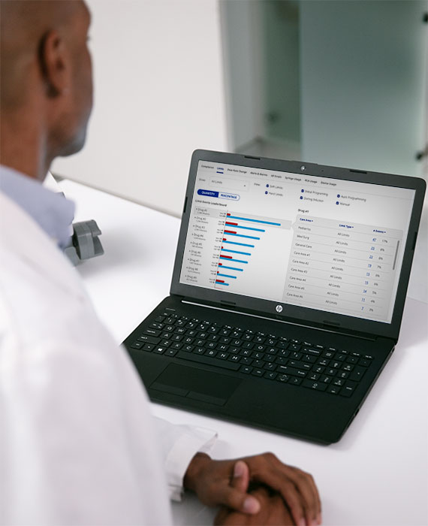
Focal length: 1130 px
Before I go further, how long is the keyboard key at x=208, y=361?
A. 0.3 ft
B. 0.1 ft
A.
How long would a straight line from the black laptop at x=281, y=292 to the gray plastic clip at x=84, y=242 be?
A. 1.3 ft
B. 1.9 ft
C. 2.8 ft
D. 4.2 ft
A.
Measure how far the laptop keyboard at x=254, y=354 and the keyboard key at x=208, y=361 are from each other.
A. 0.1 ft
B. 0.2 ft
B.
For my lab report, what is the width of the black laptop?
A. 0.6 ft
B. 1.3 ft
B.
